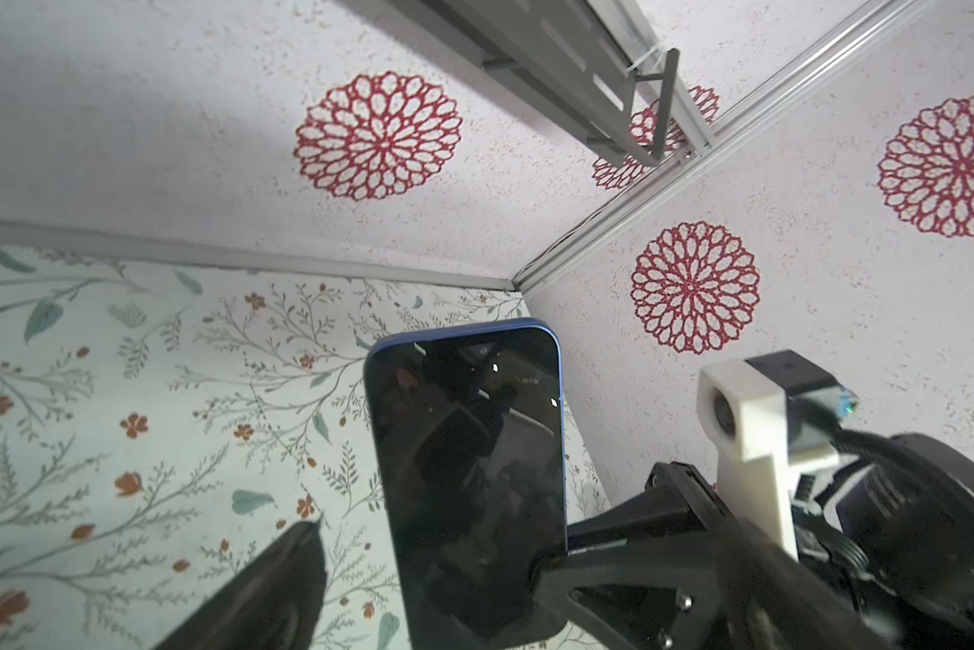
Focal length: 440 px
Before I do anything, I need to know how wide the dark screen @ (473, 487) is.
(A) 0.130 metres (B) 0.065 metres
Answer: (B)
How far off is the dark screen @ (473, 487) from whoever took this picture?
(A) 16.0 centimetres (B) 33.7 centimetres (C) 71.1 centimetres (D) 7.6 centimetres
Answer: (A)
